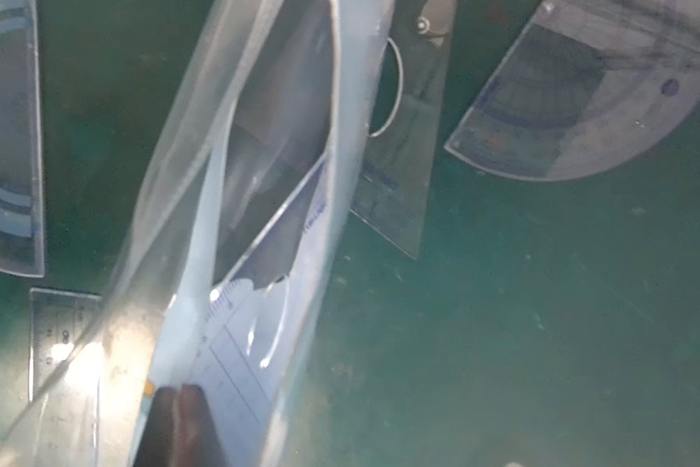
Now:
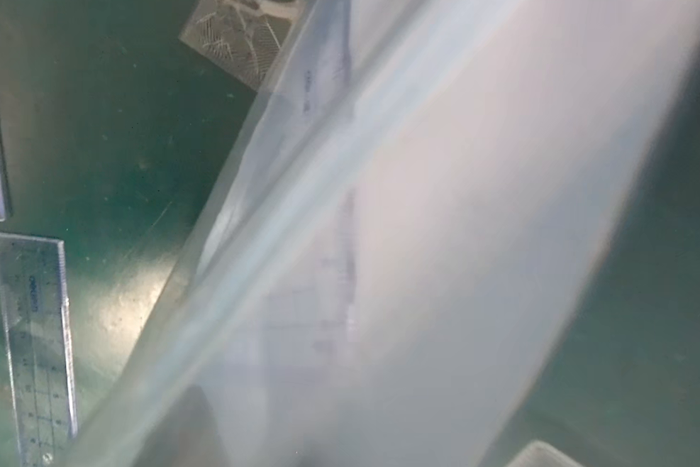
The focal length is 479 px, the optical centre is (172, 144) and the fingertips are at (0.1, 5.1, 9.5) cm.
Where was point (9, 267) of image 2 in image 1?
[43, 321]
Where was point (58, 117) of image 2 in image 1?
[110, 183]
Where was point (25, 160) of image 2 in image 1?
[72, 221]
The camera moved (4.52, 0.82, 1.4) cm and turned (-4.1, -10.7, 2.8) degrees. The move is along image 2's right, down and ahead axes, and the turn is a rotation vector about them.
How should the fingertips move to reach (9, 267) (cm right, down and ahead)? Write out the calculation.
In image 1: (43, 321)
Lens distortion: small
Without the rotation = (43, 321) rotated by (4.1, 10.7, -2.8) degrees = (145, 282)
Parallax in x = 145 - 9 = 136 px
Pixels from centre = 145 - 172 = -27 px
Depth = (focal length · move right - pixels from centre · move ahead) / parallax = (479 · 4.52 - (-27) · 1.4) / 136 = (2165.08 - (-37.8)) / 136 = 2202.88 / 136 = 16.2 cm
Right of the camera ≈ -5.5 cm
Down from the camera ≈ 3.9 cm
Offset = (right, down, depth) - fingertips = (-5.5, 3.9, 16.2) - (0.1, 5.1, 9.5) = (-5.6, -1.2, 6.7) cm
Between the fingers? no
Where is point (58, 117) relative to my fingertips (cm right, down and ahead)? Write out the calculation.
In image 1: (110, 183)
Lens distortion: small
Without the rotation = (110, 183) rotated by (4.1, 10.7, -2.8) degrees = (201, 149)
Parallax in x = 201 - 58 = 143 px
Pixels from centre = 201 - 172 = 29 px
Depth = (focal length · move right - pixels from centre · move ahead) / parallax = (479 · 4.52 - 29 · 1.4) / 143 = (2165.08 - 40.6) / 143 = 2124.48 / 143 = 14.9 cm
Right of the camera = (x - centre x) · depth / focal length = (58 - 172) · 14.9 / 479 = -3.5 cm
Down from the camera = (y - centre y) · depth / focal length = (117 - 144) · 14.9 / 479 = -0.8 cm
Offset = (right, down, depth) - fingertips = (-3.5, -0.8, 14.9) - (0.1, 5.1, 9.5) = (-3.6, -5.9, 5.4) cm
Between the fingers? no
